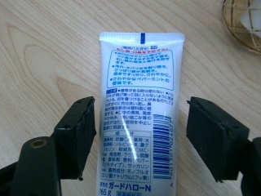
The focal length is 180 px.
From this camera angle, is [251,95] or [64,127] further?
[251,95]

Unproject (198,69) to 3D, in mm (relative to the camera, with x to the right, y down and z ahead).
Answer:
(49, -20, 129)

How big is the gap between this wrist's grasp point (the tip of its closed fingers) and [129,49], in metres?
0.044

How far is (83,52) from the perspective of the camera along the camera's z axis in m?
0.138

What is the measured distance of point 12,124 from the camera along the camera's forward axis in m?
0.127

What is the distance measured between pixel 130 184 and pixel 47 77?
0.330 ft

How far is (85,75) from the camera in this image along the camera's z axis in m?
0.133

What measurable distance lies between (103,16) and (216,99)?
10.9cm

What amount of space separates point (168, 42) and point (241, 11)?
0.157 ft

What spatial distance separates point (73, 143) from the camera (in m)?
0.067

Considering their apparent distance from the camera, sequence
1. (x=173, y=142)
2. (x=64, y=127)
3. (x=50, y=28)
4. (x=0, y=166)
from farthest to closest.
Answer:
1. (x=50, y=28)
2. (x=0, y=166)
3. (x=173, y=142)
4. (x=64, y=127)

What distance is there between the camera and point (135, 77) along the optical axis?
10.7 centimetres

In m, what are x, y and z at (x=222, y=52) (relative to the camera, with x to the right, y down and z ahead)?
(0.067, -0.033, 0.131)

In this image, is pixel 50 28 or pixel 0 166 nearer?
pixel 0 166

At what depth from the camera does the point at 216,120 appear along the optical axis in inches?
2.91

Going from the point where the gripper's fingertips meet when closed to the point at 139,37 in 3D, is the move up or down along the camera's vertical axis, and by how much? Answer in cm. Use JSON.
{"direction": "up", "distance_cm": 5.1}

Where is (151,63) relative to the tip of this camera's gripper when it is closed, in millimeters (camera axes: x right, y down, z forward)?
(7, -29, 2)

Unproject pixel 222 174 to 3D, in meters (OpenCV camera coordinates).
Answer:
(0.036, 0.031, 0.071)

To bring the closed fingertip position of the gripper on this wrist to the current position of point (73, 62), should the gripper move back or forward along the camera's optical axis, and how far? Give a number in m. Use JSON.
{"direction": "forward", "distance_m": 0.024}

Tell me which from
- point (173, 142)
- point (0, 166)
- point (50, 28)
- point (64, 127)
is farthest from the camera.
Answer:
point (50, 28)

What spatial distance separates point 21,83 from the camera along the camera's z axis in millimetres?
135

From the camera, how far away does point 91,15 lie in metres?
0.147

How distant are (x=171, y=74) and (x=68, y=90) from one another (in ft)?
0.246

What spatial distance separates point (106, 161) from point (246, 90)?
10.5cm

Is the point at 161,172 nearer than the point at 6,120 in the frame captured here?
Yes

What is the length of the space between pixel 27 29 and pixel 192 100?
144mm

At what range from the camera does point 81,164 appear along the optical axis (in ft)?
0.239
